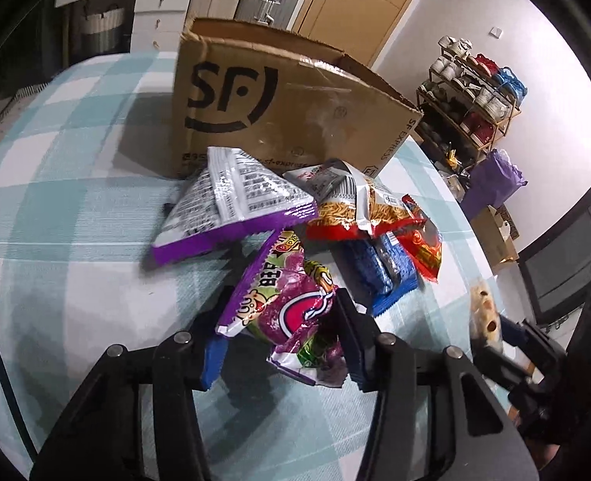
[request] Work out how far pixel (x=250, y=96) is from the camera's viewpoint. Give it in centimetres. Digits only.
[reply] 12.1
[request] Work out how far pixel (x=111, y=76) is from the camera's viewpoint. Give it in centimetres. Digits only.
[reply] 20.1
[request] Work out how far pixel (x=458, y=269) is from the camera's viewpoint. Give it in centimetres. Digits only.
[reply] 24.7
